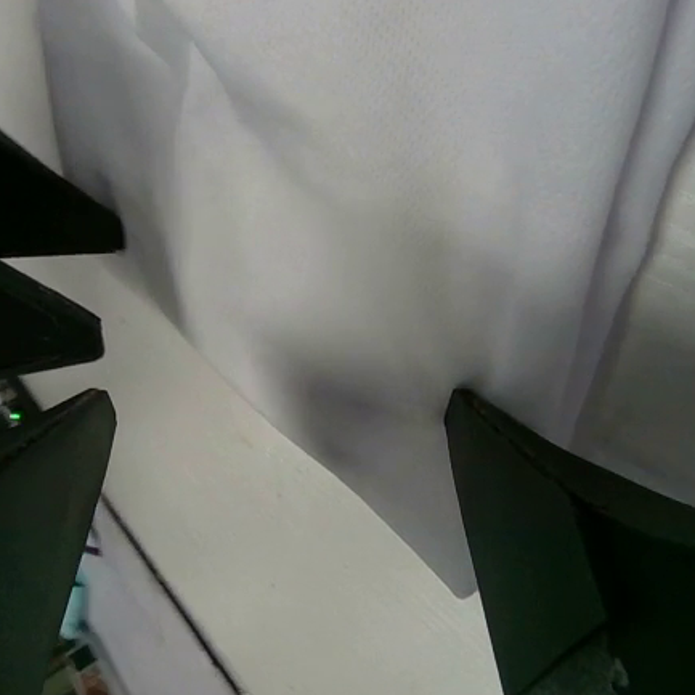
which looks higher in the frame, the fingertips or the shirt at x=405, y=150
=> The shirt at x=405, y=150
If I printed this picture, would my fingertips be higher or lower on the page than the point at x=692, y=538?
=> Higher
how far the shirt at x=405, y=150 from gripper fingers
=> Roughly 6.4 cm
